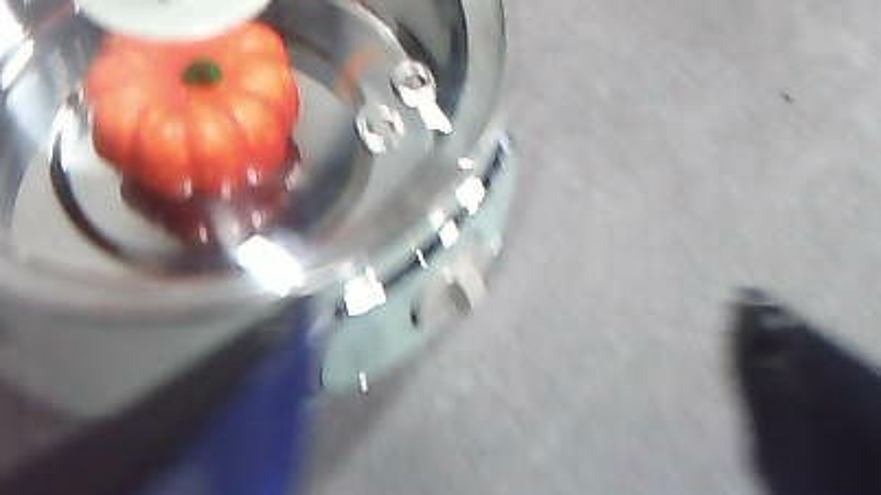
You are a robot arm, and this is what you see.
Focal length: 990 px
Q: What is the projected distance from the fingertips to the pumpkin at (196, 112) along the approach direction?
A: The forward offset of the pumpkin at (196, 112) from the gripper's fingertips along the gripper's axis is 24.4 cm.
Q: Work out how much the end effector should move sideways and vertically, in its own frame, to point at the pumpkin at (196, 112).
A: To line the gripper up with the pumpkin at (196, 112) in its own frame, it should move 12.6 cm left and 5.8 cm down.
